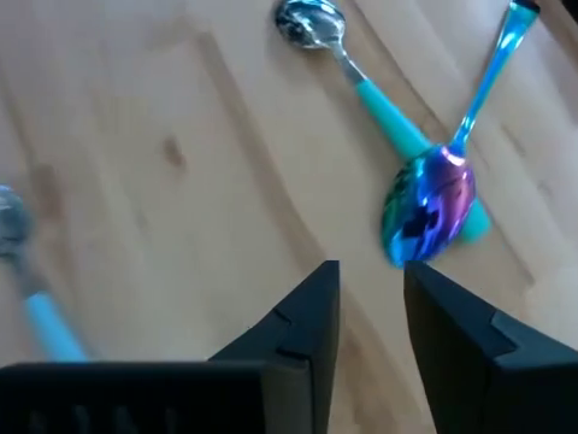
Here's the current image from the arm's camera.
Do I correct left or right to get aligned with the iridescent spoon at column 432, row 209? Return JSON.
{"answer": "right"}
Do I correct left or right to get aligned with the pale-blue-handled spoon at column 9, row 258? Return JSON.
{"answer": "left"}
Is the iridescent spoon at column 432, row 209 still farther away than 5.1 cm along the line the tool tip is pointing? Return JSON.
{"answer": true}
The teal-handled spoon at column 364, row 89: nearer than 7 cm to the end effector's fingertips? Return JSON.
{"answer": false}
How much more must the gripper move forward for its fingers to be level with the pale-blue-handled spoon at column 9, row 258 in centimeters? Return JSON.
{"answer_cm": 7.9}
